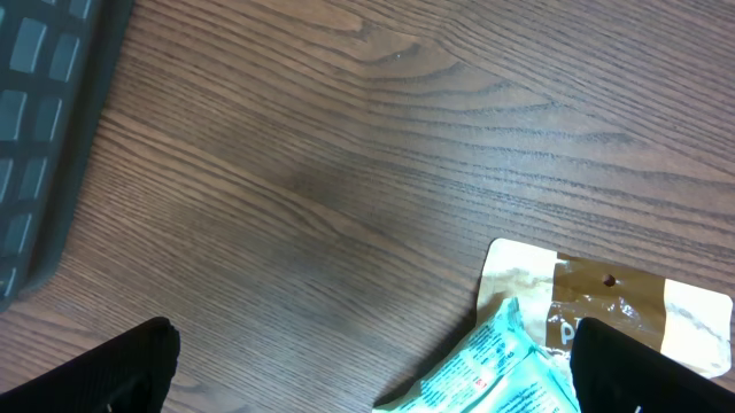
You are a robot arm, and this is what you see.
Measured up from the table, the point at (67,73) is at 4.8 cm.
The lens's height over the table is 25.3 cm.
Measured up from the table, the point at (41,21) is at 7.2 cm.
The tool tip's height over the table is 16.2 cm.
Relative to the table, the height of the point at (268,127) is 0.0 cm.
